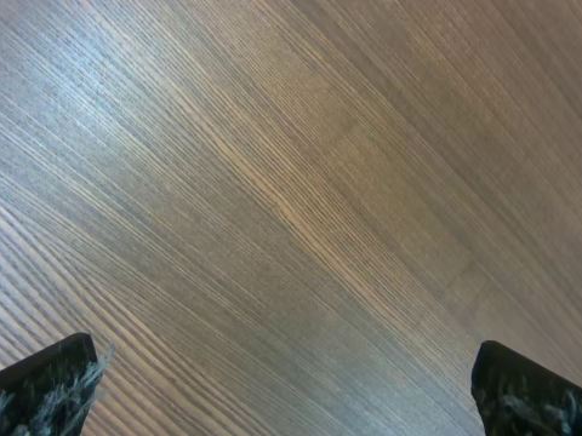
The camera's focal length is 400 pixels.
1. Length of the straight line joining the point at column 275, row 125 and the point at column 548, row 374 (mm)? Return JSON.
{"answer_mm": 253}
2. Tell me the distance from the viewpoint to the point at column 526, row 110. Use mm. Return JSON.
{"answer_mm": 366}
3. Camera-to-point at column 58, row 225 range (mm)? Return JSON.
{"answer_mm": 259}
4. Can you estimate how far the point at column 526, row 110 is from the point at column 416, row 45 (mm)? Return JSON.
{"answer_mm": 129}
